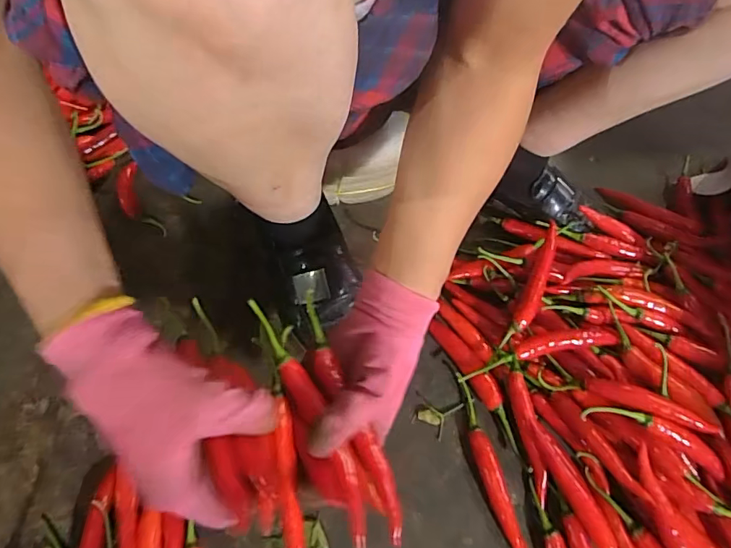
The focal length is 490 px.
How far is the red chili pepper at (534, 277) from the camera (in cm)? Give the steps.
Edge pixels: (552, 222), (509, 341)
True size ≈ 13.2 cm
Apparent size = √((552 − 509)² + (341 − 222)²) = 127 px
Distance = focal length × true size / apparent size = 490 × 13.2 / 127 = 50.9 cm
